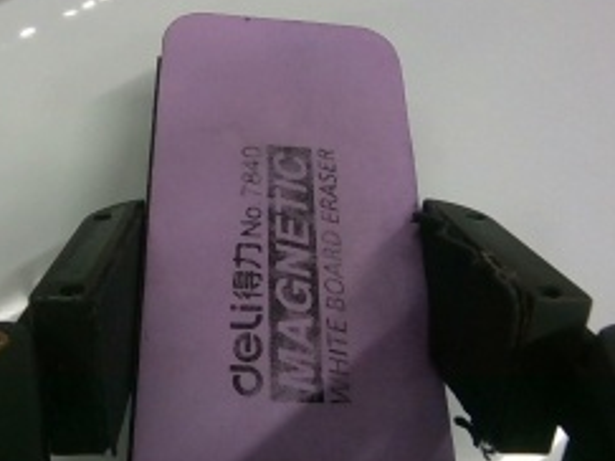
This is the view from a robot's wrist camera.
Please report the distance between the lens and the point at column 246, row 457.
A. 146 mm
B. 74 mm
B. 74 mm

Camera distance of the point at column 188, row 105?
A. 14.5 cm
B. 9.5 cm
B. 9.5 cm

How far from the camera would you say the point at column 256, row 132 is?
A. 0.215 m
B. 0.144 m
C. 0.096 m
C. 0.096 m

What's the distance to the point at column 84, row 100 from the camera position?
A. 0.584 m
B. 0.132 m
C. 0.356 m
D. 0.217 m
B. 0.132 m

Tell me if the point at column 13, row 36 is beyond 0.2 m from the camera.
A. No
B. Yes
A. No

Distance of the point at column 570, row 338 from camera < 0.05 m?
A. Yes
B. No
B. No

